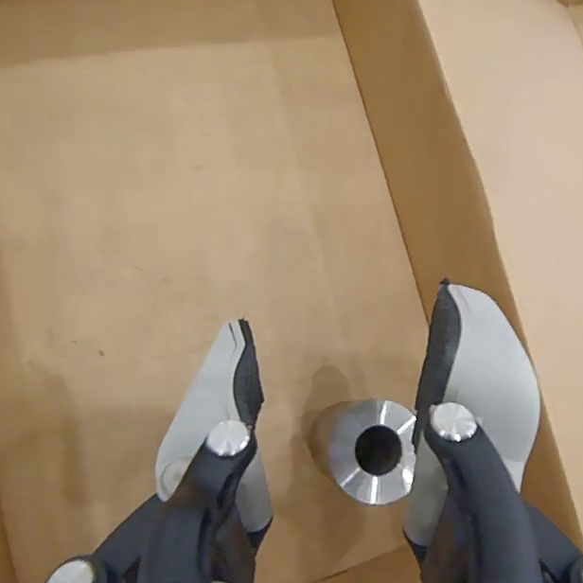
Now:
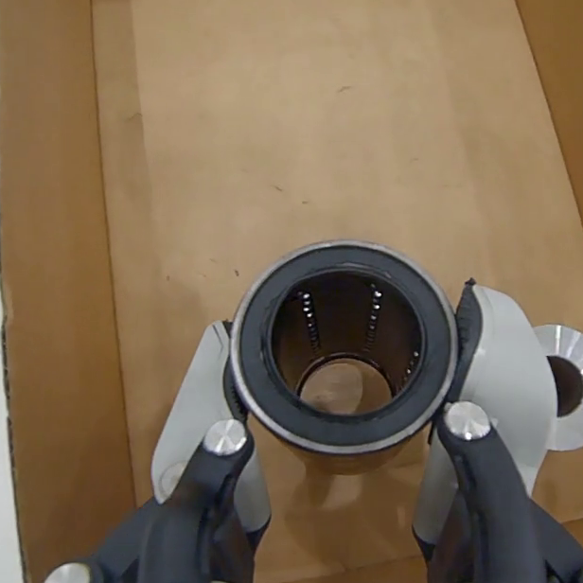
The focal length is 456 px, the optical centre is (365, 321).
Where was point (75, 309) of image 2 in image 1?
out of view
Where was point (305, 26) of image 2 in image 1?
[156, 105]
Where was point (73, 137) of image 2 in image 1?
out of view
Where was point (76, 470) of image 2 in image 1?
out of view
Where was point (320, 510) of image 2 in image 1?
hidden
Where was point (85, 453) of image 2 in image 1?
out of view
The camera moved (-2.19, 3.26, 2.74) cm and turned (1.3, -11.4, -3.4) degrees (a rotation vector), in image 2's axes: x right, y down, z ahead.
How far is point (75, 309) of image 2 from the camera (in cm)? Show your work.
In image 1: out of view, so can't triangulate
Depth ≈ 14.9 cm
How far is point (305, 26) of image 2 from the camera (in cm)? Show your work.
In image 1: (156, 105)
Lens distortion: small
With the camera's turn undone = (156, 105) rotated by (-1.3, 11.4, 3.4) degrees = (271, 122)
Parallax in y = 122 - 26 = 96 px
Pixels from centre = 122 - 321 = -199 px
Depth = (focal length · move down - pixels from centre · move ahead) / parallax = (456 · 3.26 - (-199) · 2.74) / 96 = (1486.56 - (-545.26)) / 96 = 2031.82 / 96 = 21.2 cm
